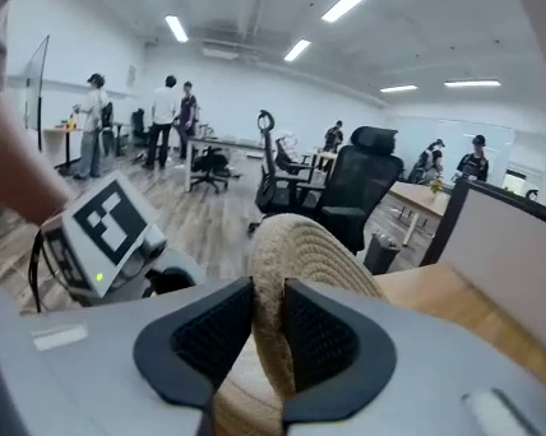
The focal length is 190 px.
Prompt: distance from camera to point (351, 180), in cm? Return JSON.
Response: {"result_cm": 120.0}

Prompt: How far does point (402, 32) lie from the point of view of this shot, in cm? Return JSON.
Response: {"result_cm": 241.2}

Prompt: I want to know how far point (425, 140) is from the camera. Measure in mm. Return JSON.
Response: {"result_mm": 4367}

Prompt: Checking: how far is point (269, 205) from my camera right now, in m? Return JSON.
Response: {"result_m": 1.573}

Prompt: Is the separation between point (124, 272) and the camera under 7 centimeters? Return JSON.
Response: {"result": false}

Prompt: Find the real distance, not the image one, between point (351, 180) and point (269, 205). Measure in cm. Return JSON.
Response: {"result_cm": 67.5}

